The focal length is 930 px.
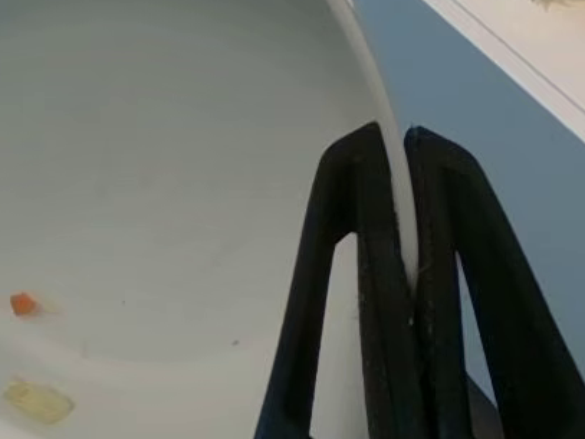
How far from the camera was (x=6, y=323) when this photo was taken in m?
0.190

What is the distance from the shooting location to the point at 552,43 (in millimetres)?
621

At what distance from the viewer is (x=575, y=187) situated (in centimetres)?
59.0

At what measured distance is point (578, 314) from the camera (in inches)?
25.21

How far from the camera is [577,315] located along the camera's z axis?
640 mm

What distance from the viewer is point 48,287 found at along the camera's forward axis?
0.623ft

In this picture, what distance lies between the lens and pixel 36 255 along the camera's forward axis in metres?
0.189

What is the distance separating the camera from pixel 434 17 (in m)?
0.641
